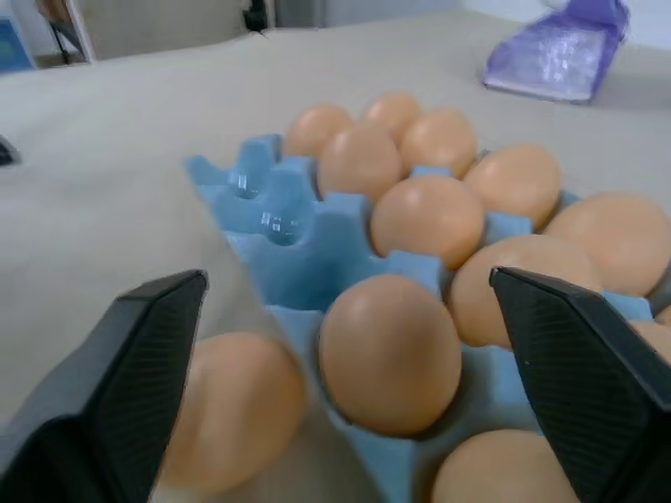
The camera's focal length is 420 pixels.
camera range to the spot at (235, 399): 4.5 inches.
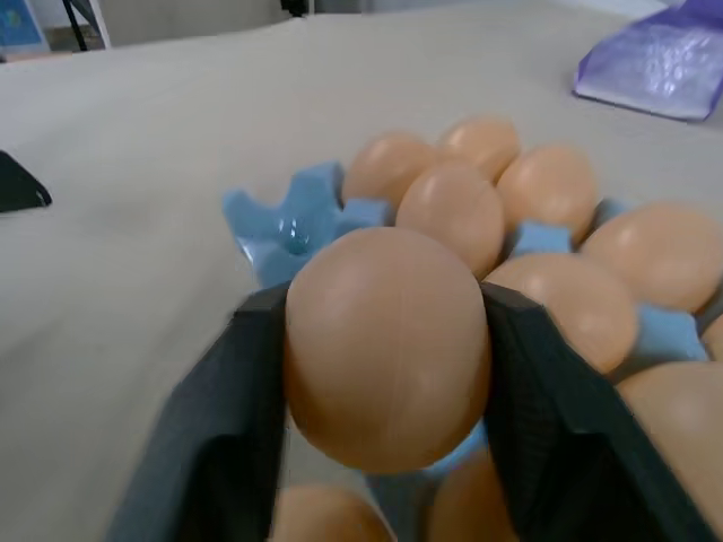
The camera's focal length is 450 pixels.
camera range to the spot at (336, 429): 3.0 inches.
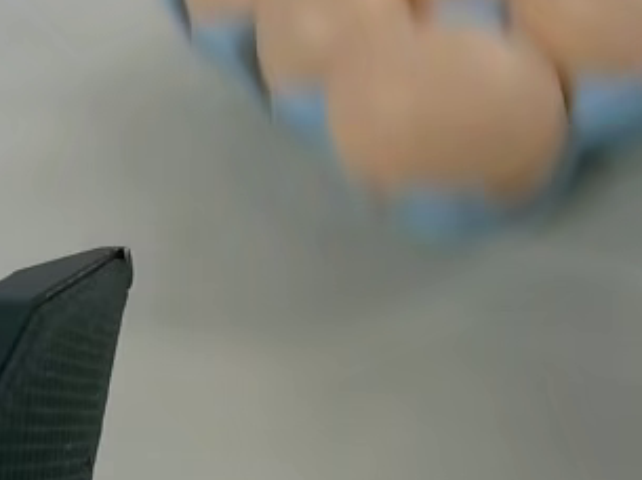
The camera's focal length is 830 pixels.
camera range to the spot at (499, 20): 7.6 inches.
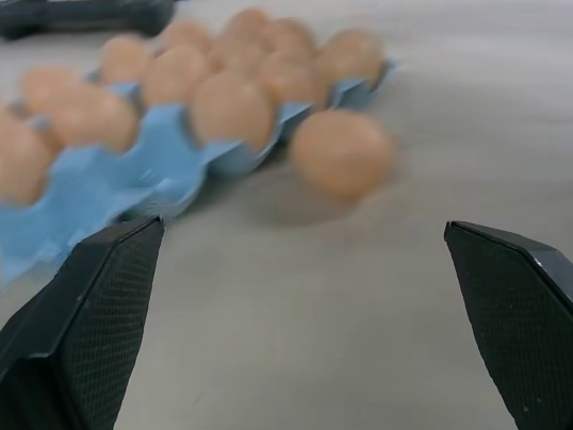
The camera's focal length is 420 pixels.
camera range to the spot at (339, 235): 7.3 inches.
